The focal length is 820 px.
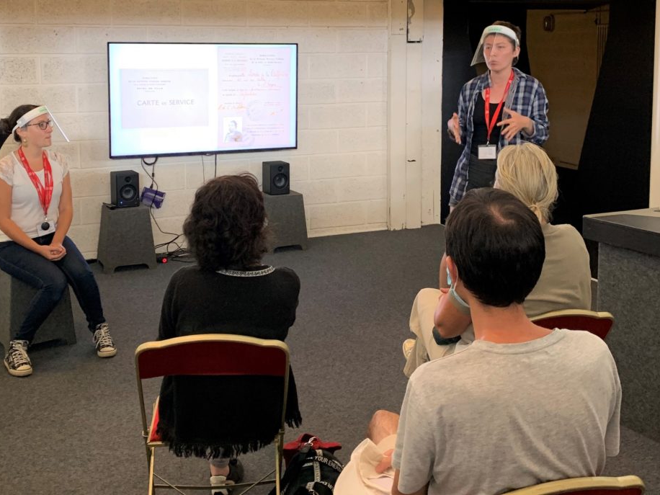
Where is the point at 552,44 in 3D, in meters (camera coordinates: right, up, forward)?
(2.27, 2.08, 8.39)

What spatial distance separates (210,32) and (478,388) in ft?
16.2

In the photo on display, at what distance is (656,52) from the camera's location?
3.38 metres

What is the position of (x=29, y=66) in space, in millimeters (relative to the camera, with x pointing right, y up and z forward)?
(-1959, 1181, 5359)

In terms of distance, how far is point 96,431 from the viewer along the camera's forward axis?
10.4ft

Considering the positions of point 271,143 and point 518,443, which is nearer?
point 518,443

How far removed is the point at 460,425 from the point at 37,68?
4807 mm

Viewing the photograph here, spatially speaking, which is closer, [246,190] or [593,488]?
[593,488]

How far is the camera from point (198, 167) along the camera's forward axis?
5980mm

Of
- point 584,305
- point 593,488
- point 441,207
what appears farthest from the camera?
point 441,207

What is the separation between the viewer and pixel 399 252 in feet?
19.5

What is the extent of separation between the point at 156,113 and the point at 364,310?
2.13m

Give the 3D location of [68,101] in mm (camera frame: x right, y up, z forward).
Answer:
(-1757, 977, 5508)

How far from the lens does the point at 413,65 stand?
6.49 meters

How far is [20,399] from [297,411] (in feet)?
5.20

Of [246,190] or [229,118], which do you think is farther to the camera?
[229,118]

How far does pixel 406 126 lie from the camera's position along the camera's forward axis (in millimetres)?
6555

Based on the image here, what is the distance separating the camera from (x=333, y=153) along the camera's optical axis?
252 inches

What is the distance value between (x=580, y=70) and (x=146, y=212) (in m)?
4.75

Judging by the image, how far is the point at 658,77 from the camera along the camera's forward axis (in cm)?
337

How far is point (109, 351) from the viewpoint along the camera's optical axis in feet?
12.9

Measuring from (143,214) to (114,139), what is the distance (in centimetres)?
55

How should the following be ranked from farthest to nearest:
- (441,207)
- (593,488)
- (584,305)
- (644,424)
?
(441,207) > (644,424) > (584,305) > (593,488)
